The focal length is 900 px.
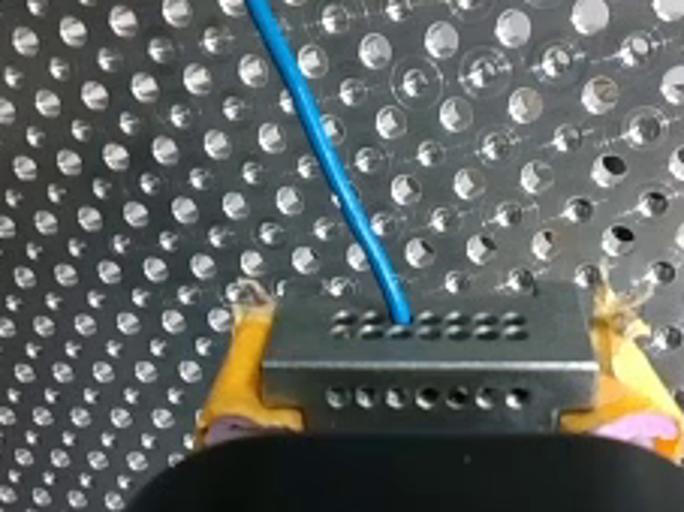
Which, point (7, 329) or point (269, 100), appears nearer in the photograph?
point (269, 100)

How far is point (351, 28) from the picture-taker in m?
0.251

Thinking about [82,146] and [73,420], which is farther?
[73,420]

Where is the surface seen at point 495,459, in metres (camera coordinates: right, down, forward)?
(0.014, 0.019, 0.084)

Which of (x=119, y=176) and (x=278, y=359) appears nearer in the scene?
(x=278, y=359)

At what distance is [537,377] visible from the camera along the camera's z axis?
113 millimetres

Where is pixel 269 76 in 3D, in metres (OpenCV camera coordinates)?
(-0.021, -0.052, 0.268)

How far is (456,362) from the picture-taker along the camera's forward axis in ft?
0.373

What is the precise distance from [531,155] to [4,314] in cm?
22.4

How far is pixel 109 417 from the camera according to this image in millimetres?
364

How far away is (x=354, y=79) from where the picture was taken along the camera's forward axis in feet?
0.848

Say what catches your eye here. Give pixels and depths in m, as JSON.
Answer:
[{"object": "grey connector", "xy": [432, 368], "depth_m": 0.114}]

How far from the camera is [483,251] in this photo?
264mm

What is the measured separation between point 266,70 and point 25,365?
0.178m

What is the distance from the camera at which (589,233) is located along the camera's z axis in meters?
0.245

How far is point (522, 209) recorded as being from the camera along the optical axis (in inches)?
9.85

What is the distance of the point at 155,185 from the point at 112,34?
0.050 metres
